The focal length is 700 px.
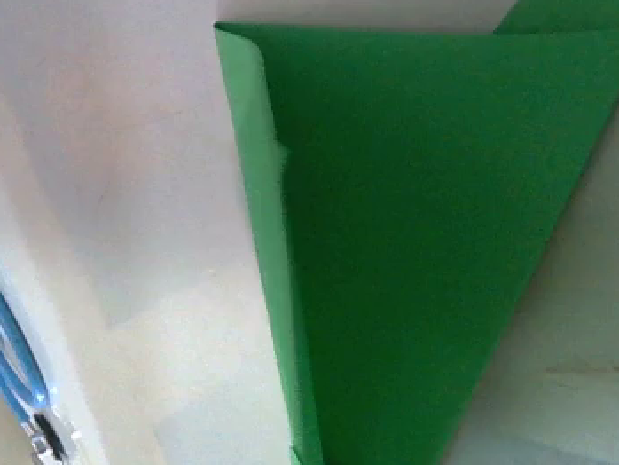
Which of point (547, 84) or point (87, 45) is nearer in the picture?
point (547, 84)

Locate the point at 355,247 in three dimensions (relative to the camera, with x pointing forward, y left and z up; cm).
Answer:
(10.1, -0.7, -0.2)

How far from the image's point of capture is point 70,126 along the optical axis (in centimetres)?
22.2

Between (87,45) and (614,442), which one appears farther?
(87,45)

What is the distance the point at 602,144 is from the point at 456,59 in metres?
0.020

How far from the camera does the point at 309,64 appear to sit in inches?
3.96

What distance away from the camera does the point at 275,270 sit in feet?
0.509

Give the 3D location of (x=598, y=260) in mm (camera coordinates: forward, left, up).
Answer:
(92, -38, -4)

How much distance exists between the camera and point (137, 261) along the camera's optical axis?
0.225 m

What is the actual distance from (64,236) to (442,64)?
224 millimetres

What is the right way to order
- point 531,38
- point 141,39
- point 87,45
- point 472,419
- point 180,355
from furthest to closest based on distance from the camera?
point 180,355
point 87,45
point 141,39
point 472,419
point 531,38

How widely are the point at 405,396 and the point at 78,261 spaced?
0.200 m

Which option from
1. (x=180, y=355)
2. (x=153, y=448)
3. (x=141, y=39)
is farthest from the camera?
(x=153, y=448)

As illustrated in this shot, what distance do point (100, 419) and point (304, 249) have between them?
31.4 centimetres

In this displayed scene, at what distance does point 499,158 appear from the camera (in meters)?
0.089

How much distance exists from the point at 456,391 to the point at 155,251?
0.402ft

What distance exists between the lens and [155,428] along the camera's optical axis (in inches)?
11.67

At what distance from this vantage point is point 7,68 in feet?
0.799

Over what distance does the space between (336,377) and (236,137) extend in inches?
2.42

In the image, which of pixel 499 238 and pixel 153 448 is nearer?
pixel 499 238

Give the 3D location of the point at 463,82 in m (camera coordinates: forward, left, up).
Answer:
(0.086, -0.019, 0.018)

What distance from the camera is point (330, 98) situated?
9.7cm

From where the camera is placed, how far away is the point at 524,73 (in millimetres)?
82
